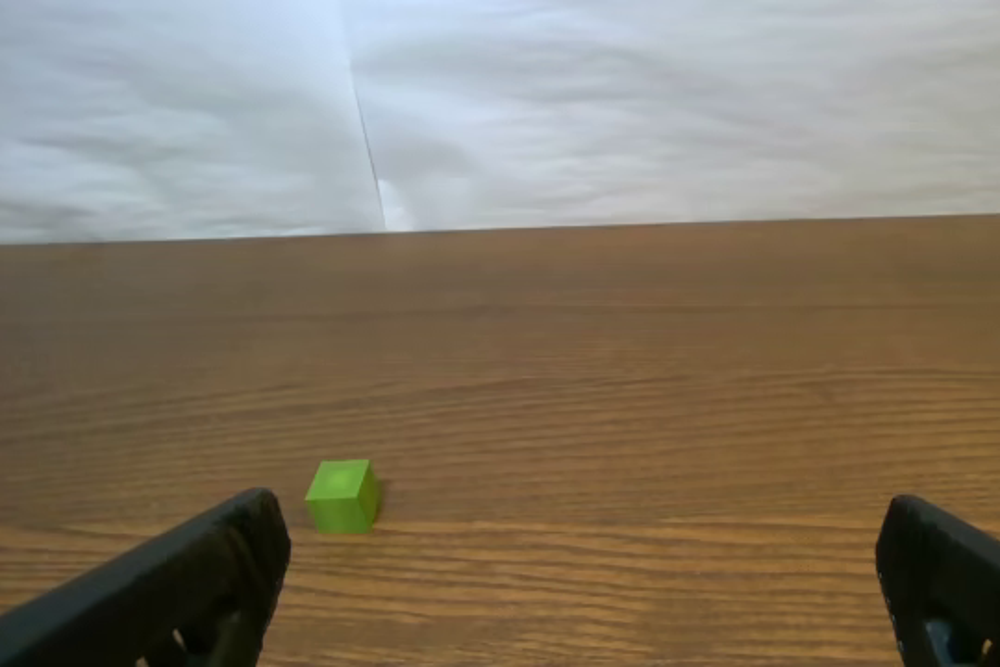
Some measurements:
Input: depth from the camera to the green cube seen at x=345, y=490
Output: ~309mm
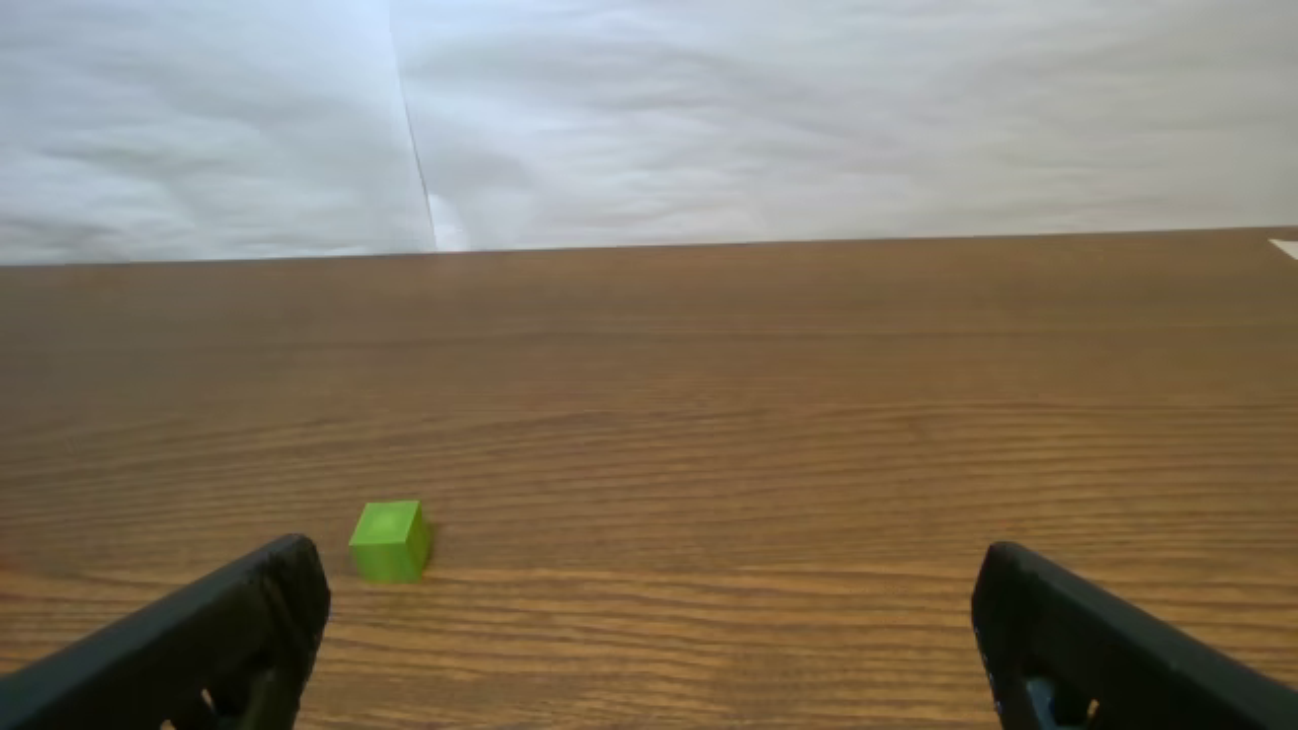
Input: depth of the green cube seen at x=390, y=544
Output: ~305mm
